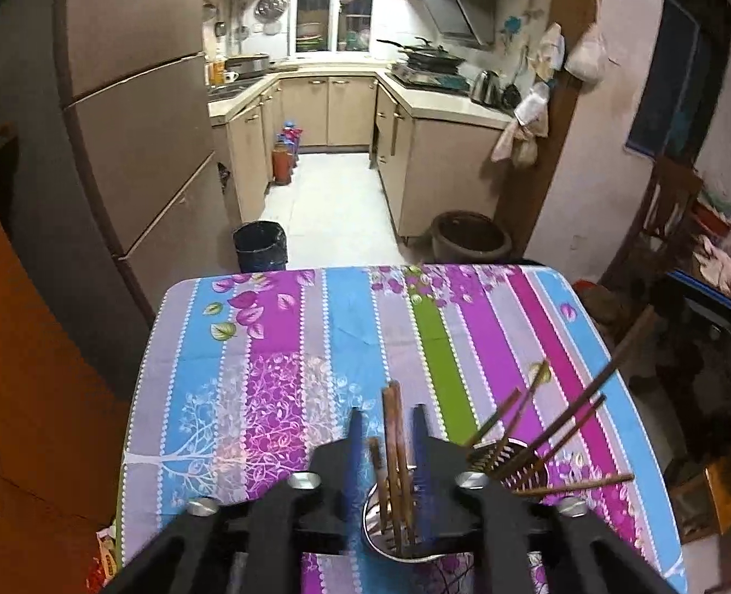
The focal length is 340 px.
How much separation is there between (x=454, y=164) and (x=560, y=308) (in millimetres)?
1143

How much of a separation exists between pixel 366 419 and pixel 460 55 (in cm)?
243.1

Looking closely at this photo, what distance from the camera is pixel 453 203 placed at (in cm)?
166.7

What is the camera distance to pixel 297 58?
100.61 inches

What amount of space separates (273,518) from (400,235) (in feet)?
5.973

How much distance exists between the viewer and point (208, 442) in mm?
361

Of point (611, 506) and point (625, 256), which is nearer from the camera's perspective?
point (611, 506)

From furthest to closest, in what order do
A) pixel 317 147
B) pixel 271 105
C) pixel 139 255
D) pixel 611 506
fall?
pixel 317 147, pixel 271 105, pixel 139 255, pixel 611 506

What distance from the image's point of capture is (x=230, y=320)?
500 millimetres

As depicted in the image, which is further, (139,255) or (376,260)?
(376,260)

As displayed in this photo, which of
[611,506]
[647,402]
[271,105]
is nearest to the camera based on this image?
[611,506]

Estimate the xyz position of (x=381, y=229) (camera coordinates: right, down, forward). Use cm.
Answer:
(9.4, -40.4, 200.3)

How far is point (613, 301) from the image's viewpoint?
1.504m

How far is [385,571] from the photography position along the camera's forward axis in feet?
0.876

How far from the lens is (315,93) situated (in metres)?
2.424

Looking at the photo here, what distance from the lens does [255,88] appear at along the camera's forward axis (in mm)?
1745

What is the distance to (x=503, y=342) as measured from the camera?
49.0 cm

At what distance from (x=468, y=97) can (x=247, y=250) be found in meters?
1.497

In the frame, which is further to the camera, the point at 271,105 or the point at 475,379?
the point at 271,105

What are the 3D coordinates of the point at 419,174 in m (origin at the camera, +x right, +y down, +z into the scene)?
(0.250, -0.591, 1.525)

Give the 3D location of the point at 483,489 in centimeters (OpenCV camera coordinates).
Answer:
(2.8, 4.5, 6.6)

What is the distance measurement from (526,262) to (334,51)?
2.692 metres

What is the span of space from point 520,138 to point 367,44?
2365mm
